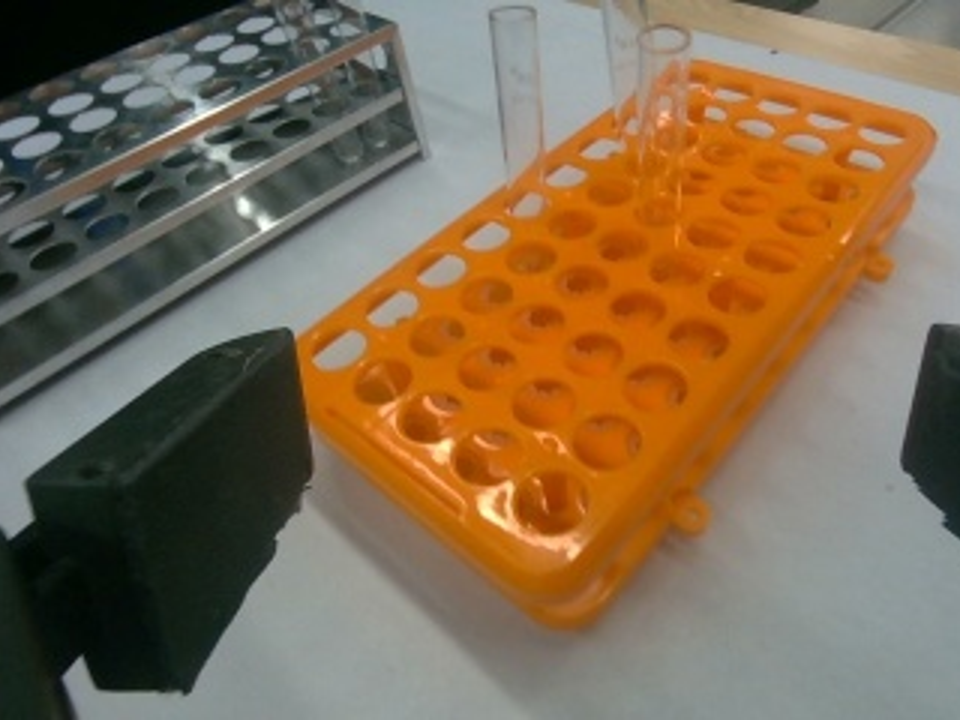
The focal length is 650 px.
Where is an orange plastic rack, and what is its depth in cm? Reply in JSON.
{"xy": [544, 370], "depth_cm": 19.2}
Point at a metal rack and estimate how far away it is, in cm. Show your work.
Position in the image: (253, 139)
Opposite edges: (75, 72), (204, 281)
Size in pixels = sqrt((204 - 75)^2 + (281 - 72)^2) = 246 px
Real size: about 11.5 cm
Depth = focal length * real size / size in pixels = 650 * 11.5 / 246 = 30.4 cm
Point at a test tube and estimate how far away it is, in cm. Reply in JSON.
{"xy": [523, 85], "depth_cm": 21.4}
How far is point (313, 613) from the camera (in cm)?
20.0
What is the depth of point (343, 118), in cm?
31.7
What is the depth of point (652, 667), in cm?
18.2
